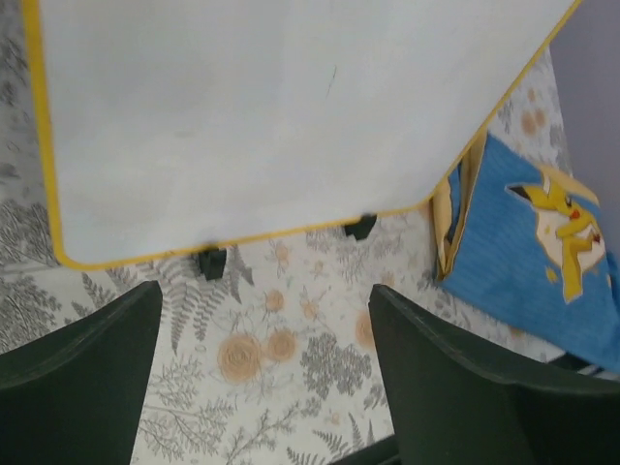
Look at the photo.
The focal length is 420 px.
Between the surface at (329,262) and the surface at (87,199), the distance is 23.8 centimeters.
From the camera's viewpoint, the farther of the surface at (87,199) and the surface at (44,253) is the surface at (44,253).
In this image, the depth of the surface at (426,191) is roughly 42.4 centimeters.
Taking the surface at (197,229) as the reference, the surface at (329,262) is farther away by 11.7 centimeters.
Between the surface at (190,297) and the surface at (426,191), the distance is 25.0 centimeters.
